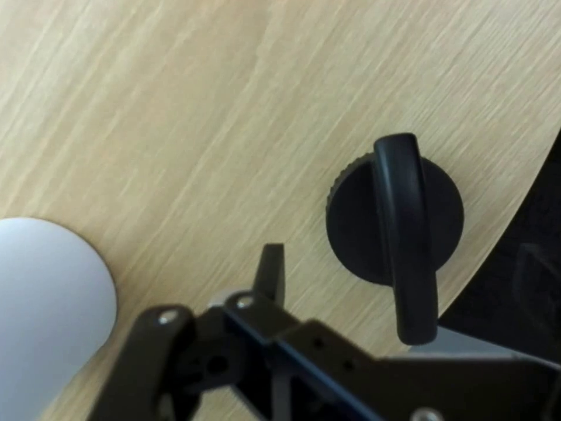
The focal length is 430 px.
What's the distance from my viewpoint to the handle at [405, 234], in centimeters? roughly 16.3 cm
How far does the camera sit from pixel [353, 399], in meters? roughly 0.074 m
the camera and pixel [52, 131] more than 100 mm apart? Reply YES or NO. YES
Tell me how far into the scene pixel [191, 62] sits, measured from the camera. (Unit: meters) roughly 0.215 m
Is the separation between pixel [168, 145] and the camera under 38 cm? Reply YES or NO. YES
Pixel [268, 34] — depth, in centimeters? roughly 20.9 cm
